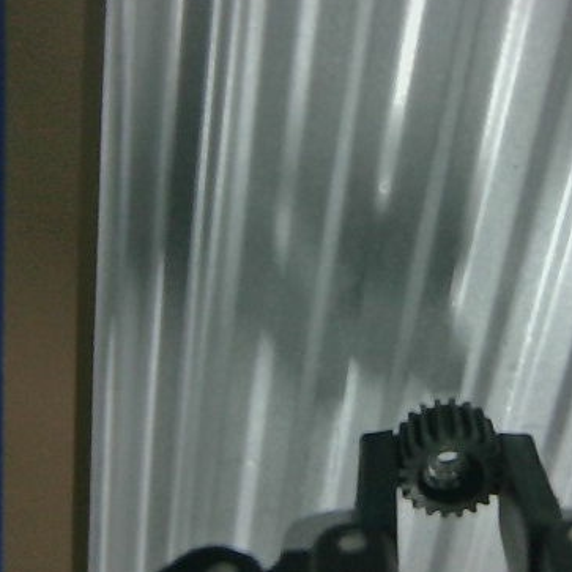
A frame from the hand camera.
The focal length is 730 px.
Would the small black bearing gear at (449, 453) turn out too wide for fingers spreading to 4 centimeters? Format: JSON

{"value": false}

In the camera's frame, what displacement brings the ribbed metal tray at (509, 125) to where the small black bearing gear at (449, 453) is? Give left/right, up/down and forward/back. (in cm) Positive means left and down and forward. Format: JSON

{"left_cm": 1.2, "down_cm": 6.7, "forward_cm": 0.1}

